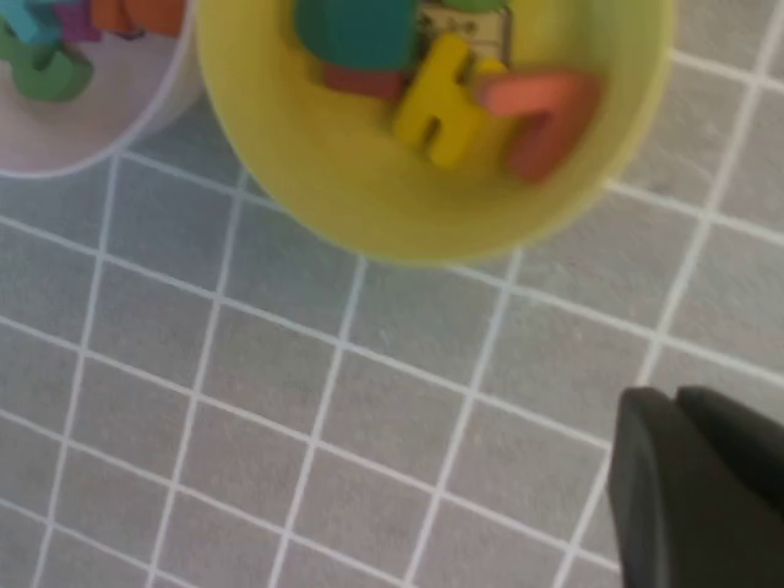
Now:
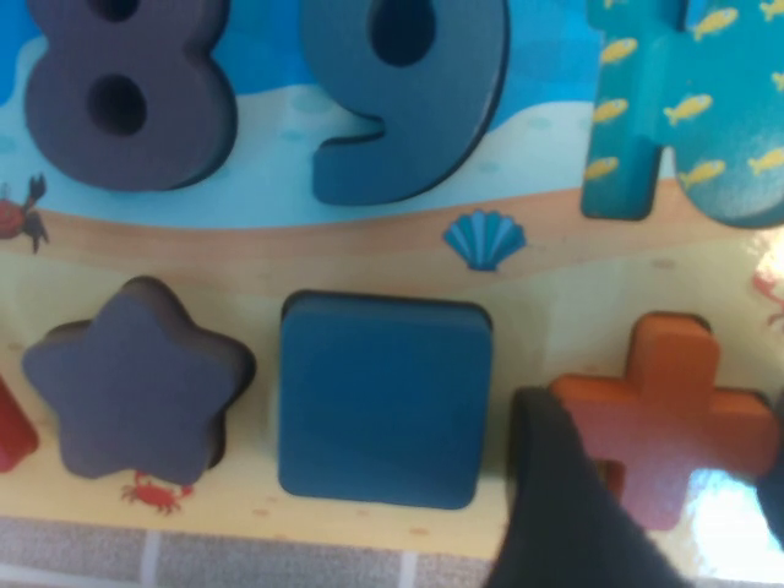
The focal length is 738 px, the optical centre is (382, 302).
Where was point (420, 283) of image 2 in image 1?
out of view
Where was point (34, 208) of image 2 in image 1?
out of view
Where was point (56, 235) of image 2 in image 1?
out of view
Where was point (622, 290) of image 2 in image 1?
out of view
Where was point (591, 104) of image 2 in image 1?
out of view
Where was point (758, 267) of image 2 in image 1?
out of view
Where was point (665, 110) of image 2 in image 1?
out of view
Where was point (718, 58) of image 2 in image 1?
out of view
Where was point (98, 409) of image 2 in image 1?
out of view
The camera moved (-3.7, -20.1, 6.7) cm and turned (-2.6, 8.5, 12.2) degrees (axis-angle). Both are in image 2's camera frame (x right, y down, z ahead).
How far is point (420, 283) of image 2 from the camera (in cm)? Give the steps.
Same point in image 1: out of view, so can't triangulate
Estimated depth: about 11.9 cm
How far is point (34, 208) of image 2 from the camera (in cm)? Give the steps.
Same point in image 1: out of view, so can't triangulate
Estimated depth: about 12.0 cm
